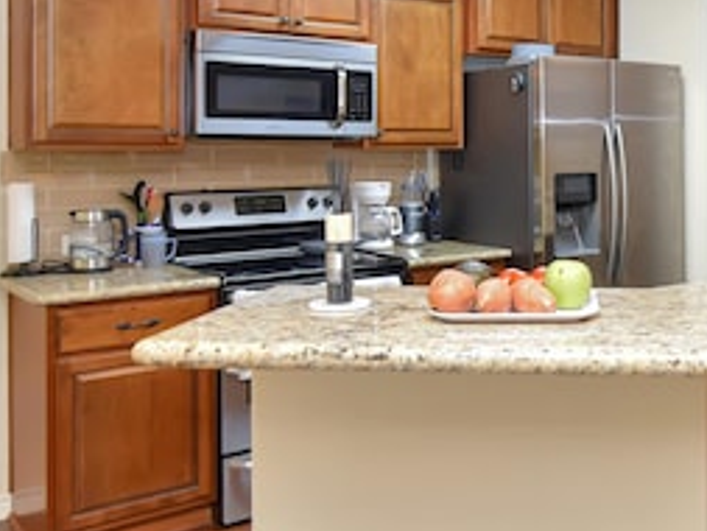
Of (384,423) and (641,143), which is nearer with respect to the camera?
(384,423)

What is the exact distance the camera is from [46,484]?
3463 mm

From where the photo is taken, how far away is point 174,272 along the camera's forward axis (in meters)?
3.84

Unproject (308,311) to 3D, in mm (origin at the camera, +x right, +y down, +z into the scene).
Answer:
(-69, 79, 1737)

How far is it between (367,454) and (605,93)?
309cm

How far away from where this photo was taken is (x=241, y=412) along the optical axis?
12.4ft

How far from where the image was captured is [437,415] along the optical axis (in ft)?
5.14

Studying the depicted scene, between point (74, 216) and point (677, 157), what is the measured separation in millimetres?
2599

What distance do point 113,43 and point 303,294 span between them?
2089mm

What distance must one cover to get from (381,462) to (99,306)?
2.09 meters

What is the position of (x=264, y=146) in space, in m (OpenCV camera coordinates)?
(-0.35, -0.49, 4.41)

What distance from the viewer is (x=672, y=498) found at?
145cm

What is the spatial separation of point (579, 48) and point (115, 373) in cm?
264

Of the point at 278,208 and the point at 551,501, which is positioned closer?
the point at 551,501

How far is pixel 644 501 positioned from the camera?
57.8 inches

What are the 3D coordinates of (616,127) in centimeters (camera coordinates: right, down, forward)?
(115, -61, 433)

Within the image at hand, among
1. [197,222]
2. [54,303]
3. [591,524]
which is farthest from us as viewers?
[197,222]

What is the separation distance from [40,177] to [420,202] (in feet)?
5.31

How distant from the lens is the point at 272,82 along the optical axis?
403 cm

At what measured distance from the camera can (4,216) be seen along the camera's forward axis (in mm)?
3937

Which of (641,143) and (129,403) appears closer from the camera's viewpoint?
(129,403)

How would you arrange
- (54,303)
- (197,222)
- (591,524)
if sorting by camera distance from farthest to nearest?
(197,222)
(54,303)
(591,524)

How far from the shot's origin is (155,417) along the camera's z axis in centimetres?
363
